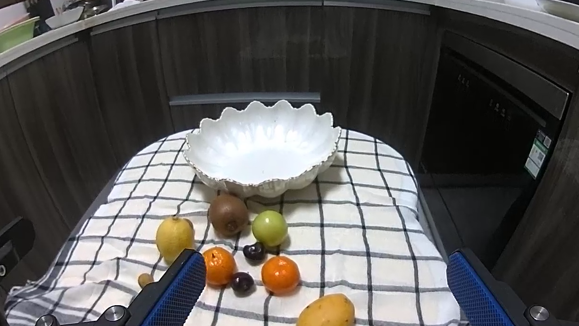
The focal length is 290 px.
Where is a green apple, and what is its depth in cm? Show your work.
Location: (270, 228)
Endpoints: (256, 217), (284, 239)
Size in the image = sqrt((284 - 256)^2 + (239 - 217)^2) = 36 px
Physical size ≈ 4.7 cm
Distance = focal length * physical size / size in the image = 290 * 4.7 / 36 = 37.9 cm
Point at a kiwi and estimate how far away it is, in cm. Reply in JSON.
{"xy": [228, 213], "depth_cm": 37.9}
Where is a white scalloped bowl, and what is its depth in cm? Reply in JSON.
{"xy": [265, 149], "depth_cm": 58.7}
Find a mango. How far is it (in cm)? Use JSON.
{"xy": [325, 325], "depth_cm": 26.0}
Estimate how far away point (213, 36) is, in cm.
87.7
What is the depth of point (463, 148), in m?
0.76
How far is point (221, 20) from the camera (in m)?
0.85
